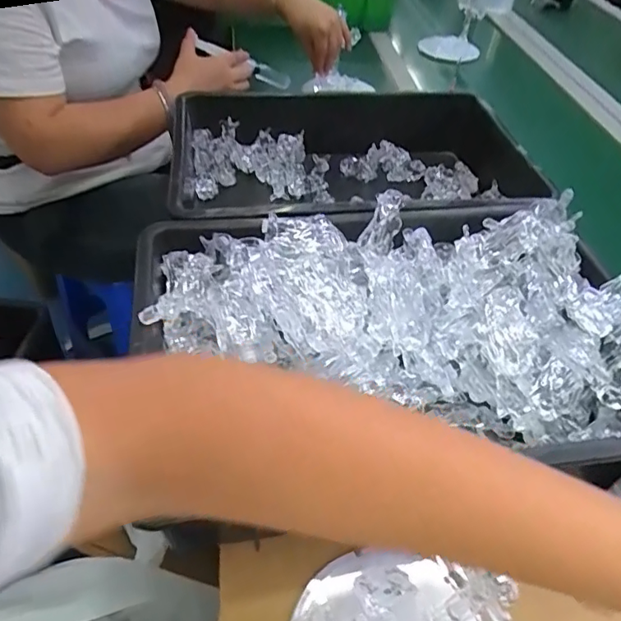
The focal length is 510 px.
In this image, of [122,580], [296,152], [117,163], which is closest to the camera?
[122,580]

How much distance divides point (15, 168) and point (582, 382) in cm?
77.1

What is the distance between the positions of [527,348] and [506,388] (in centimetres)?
3.7

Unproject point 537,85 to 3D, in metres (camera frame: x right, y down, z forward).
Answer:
(0.500, -0.497, 1.124)

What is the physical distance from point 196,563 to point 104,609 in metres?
0.124

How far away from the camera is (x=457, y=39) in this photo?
1.010 meters

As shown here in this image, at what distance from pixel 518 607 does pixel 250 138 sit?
22.46 inches

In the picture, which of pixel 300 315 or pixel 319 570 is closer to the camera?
pixel 319 570

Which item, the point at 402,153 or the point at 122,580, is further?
the point at 402,153

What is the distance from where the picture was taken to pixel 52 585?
1.782 feet

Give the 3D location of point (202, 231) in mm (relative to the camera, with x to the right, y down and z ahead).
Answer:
(-95, -70, 447)

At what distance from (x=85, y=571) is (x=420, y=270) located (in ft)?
1.612

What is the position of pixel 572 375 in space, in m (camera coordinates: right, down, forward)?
(0.208, 0.052, 0.405)

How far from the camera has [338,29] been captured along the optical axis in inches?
29.05

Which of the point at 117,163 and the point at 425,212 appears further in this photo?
the point at 117,163

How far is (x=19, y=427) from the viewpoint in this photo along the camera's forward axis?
0.148m

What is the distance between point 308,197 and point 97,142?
12.72 inches

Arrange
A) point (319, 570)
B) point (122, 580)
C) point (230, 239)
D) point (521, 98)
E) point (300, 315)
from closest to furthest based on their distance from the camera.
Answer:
1. point (319, 570)
2. point (300, 315)
3. point (230, 239)
4. point (122, 580)
5. point (521, 98)

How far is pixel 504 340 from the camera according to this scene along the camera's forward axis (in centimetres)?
41.6

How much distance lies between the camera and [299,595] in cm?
33.8

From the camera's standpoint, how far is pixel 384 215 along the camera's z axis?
452 mm

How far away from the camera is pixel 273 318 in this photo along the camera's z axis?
386 millimetres

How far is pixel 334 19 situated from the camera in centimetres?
72.0
